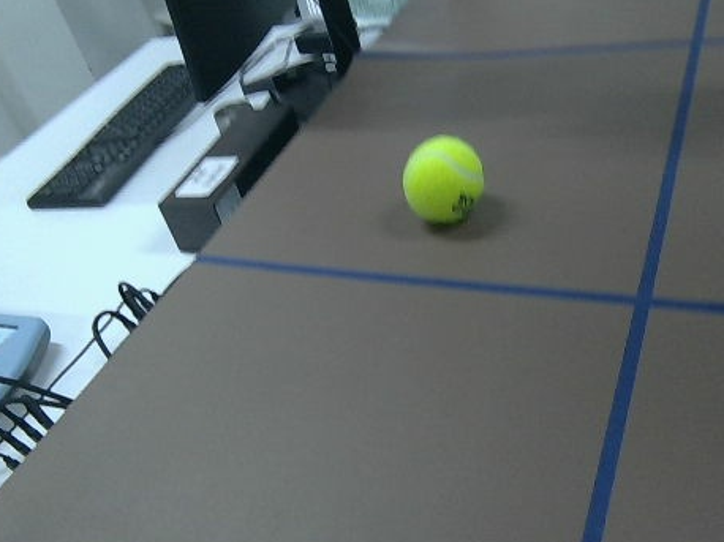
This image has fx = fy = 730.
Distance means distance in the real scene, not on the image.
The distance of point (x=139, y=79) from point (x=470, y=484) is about one hundred twenty-three centimetres.
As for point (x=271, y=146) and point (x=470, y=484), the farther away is point (x=271, y=146).
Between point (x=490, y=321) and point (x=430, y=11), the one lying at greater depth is point (x=430, y=11).
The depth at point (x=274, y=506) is forty-five centimetres.
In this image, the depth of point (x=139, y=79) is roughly one hundred forty-four centimetres.
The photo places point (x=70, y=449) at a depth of fifty-three centimetres.
